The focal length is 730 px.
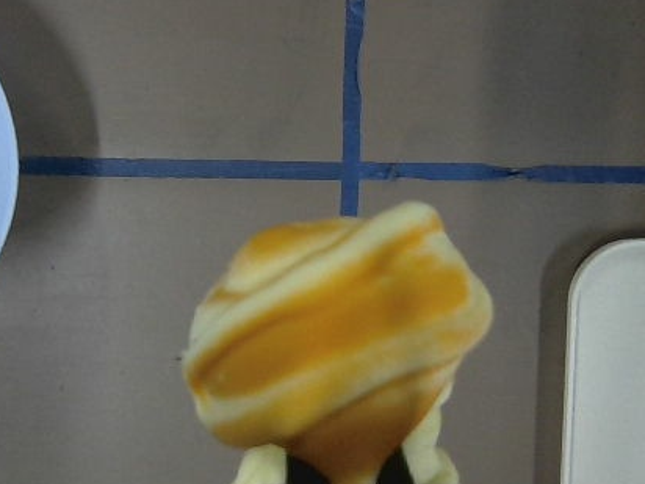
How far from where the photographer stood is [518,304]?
0.428m

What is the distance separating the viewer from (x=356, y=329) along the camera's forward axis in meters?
0.122

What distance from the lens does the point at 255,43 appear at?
0.371 meters

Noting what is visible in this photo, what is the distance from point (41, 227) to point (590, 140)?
0.995 ft

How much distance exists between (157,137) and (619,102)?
9.90 inches

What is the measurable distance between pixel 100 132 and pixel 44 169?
0.036m

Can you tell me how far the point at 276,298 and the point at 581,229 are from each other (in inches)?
13.14

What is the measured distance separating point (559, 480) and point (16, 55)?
1.302 ft

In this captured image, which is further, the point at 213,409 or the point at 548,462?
the point at 548,462

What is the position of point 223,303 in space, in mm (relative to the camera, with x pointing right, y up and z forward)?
(-18, -11, 131)

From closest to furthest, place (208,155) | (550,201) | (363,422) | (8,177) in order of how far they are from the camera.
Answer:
(363,422) < (8,177) < (208,155) < (550,201)

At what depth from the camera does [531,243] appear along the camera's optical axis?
41.9 cm

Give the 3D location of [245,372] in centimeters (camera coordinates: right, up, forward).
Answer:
(-1.3, -2.2, 12.4)

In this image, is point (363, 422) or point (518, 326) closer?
point (363, 422)

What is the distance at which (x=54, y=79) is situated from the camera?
1.191 ft

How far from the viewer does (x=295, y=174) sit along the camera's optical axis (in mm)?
392

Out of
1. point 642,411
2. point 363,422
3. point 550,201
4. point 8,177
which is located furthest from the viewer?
point 642,411

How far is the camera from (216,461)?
43.2cm

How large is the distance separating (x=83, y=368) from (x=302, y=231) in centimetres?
31.1

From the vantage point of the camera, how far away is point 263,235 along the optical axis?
0.456ft

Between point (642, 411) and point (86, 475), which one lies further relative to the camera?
point (642, 411)

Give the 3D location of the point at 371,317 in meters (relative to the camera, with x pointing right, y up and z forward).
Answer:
(0.008, -0.012, 0.122)

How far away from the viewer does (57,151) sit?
0.373 metres
